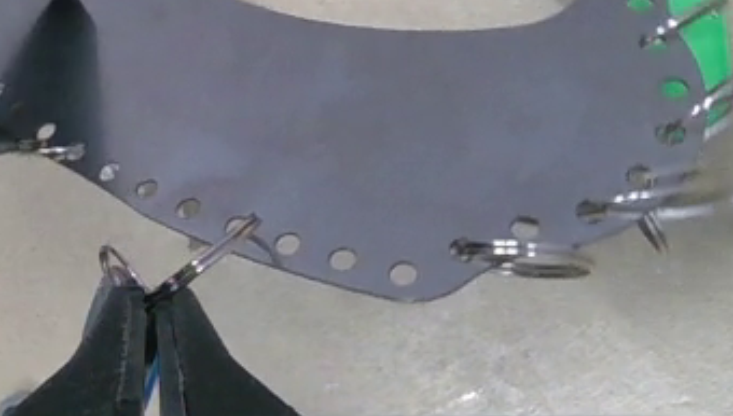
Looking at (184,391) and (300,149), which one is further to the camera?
(300,149)

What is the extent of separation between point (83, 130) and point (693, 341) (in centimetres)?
13.1

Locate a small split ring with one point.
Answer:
(218, 248)

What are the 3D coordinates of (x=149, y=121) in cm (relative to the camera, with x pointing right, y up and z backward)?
(-4.1, 1.6, -17.2)

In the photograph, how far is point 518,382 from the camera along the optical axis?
0.741 feet

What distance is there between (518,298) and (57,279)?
0.135 metres

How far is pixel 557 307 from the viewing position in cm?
22.1

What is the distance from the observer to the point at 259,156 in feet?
0.542

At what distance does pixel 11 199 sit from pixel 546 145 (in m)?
0.176

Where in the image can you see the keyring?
(529, 261)

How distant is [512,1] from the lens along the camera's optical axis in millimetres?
216

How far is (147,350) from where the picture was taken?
0.365 ft

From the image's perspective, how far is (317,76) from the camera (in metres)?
0.173

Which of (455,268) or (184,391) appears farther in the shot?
(455,268)

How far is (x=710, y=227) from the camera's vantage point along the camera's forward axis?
0.208 metres

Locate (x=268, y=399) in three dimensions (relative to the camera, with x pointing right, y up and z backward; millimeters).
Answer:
(-10, -19, -96)

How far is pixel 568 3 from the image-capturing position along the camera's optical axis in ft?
0.696
